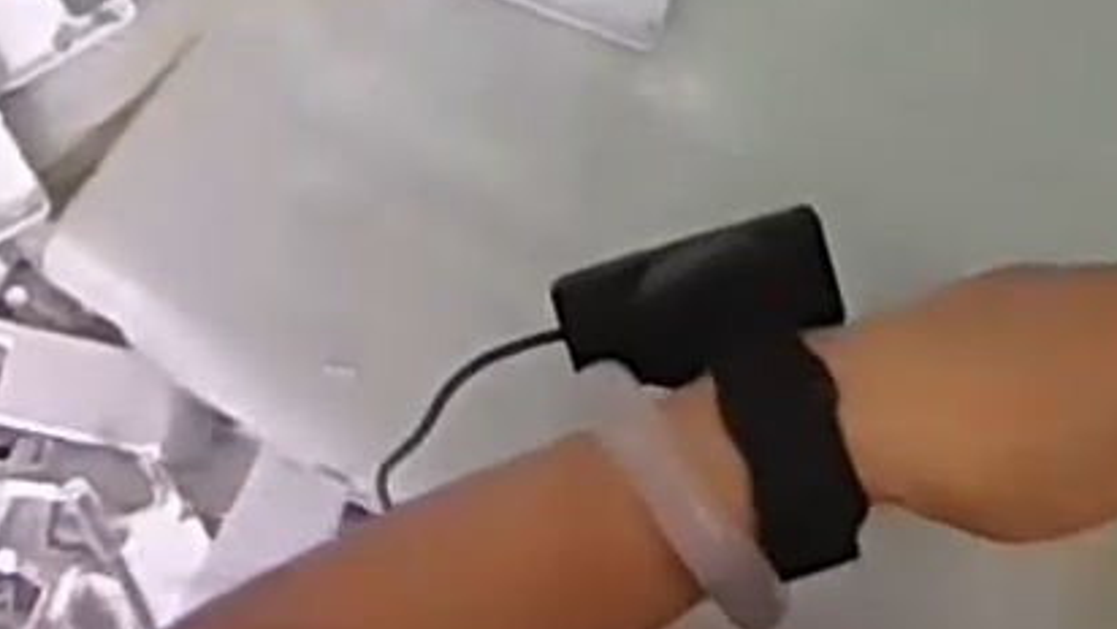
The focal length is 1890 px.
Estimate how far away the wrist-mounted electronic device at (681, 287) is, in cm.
46.9
